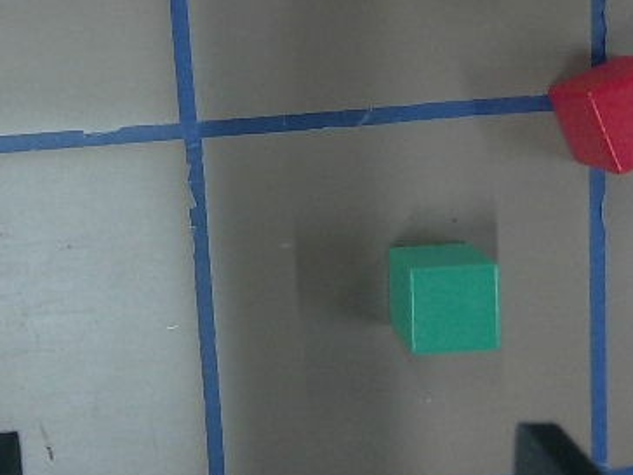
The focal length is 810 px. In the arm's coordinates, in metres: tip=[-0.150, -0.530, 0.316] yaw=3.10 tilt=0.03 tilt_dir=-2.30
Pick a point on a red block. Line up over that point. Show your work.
Red block: pixel (625, 113)
Going straight down, the gripper lands at: (213, 205)
Offset right in the picture ≈ 0.218 m
Offset up in the picture ≈ 0.053 m
Picture right, in the arm's axes = (cos(yaw), sin(yaw)) = (cos(3.10), sin(3.10)) = (-0.999, 0.042)
Picture up, in the arm's axes = (-sin(yaw), cos(yaw)) = (-0.042, -0.999)
Move = offset right * picture right + offset up * picture up = 0.218 * (-0.999, 0.042) + 0.053 * (-0.042, -0.999) = (-0.220, -0.044) m
Goal = tip + move = (-0.150, -0.530) + (-0.220, -0.044) = (-0.370, -0.574) m
Distance to move = sqrt((-0.220)^2 + (-0.044)^2) = 0.224 m
Lined up before the move (within 0.02 m)? 0.224 >= 0.02, so no
